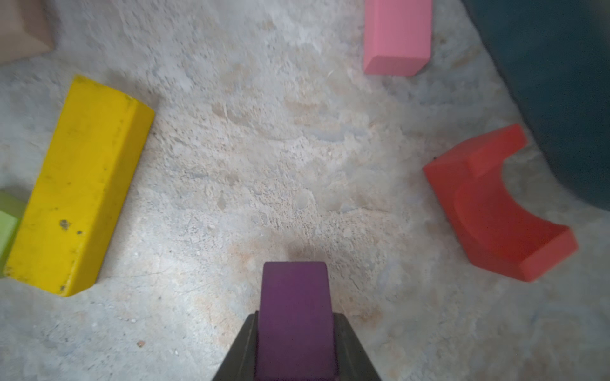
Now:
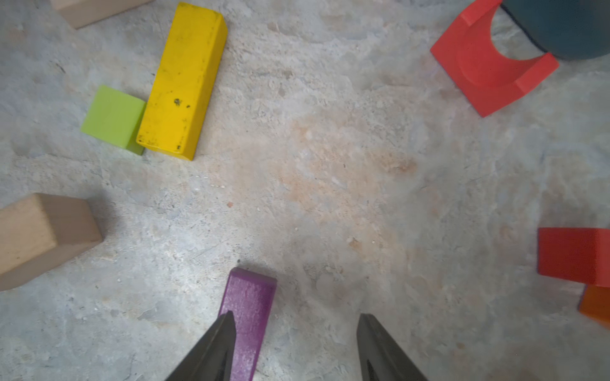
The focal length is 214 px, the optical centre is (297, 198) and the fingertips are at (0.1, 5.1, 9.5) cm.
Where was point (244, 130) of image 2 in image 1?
[166, 250]
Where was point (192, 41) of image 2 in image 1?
[90, 137]
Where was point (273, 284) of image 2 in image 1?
out of view
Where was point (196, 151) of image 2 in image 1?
[100, 273]
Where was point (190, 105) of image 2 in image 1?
[82, 231]
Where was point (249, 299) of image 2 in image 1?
out of view
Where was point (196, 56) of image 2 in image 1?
[95, 160]
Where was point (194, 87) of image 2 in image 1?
[90, 206]
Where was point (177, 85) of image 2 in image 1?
[66, 200]
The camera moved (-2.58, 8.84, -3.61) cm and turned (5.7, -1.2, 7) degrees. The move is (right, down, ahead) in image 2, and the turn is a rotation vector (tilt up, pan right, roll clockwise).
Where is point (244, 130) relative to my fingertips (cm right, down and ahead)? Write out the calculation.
Same point in image 1: (166, 250)
Lens distortion: small
With the camera's turn undone = (166, 250) rotated by (-5.7, 1.2, -7) degrees = (177, 288)
Disparity in y = 288 − 130 = 158 px
Pixels from centre = 288 − 198 = 90 px
Depth = (focal length × move down − pixels from centre × move ahead) / disparity = (214 × 8.84 − 90 × (-3.61)) / 158 = (1891.76 − (-324.9)) / 158 = 2216.66 / 158 = 14.0 cm
Right of the camera ≈ -3.5 cm
Down from the camera ≈ -4.2 cm
Offset = (right, down, depth) − fingertips = (-3.5, -4.2, 14.0) − (0.1, 5.1, 9.5) = (-3.6, -9.3, 4.5) cm
Would the fingertips close on that exact spot? no
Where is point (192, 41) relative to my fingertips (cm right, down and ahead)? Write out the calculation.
Same point in image 1: (90, 137)
Lens distortion: small
With the camera's turn undone = (90, 137) rotated by (-5.7, 1.2, -7) degrees = (98, 185)
Disparity in y = 185 − 41 = 144 px
Pixels from centre = 185 − 198 = -13 px
Depth = (focal length × move down − pixels from centre × move ahead) / disparity = (214 × 8.84 − (-13) × (-3.61)) / 144 = (1891.76 − 46.93) / 144 = 1844.83 / 144 = 12.8 cm
Right of the camera ≈ -6.3 cm
Down from the camera ≈ -8.8 cm
Offset = (right, down, depth) − fingertips = (-6.3, -8.8, 12.8) − (0.1, 5.1, 9.5) = (-6.4, -13.9, 3.3) cm
Would the fingertips close on that exact spot? no
